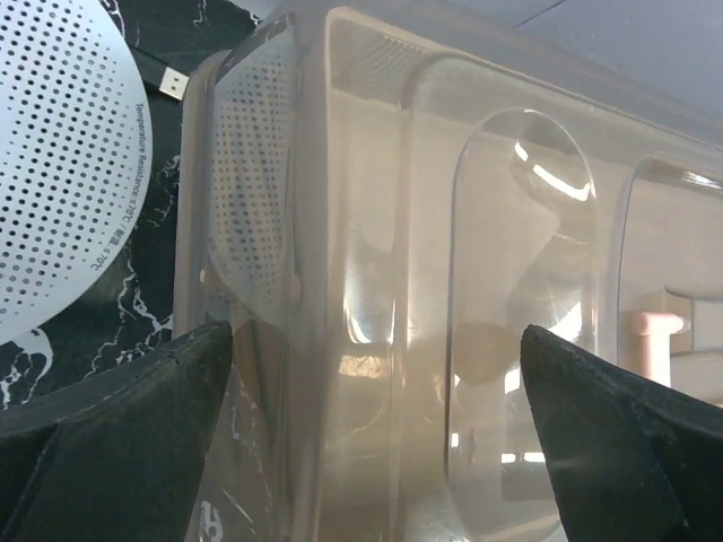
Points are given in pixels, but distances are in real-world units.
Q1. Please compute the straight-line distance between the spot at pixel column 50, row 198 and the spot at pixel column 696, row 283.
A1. About 27.8 cm apart.

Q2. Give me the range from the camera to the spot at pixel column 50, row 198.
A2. Maybe 21.8 cm.

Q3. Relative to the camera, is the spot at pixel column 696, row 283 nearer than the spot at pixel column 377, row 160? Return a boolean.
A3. false

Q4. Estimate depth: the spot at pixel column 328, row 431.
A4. Its depth is about 11.1 cm.

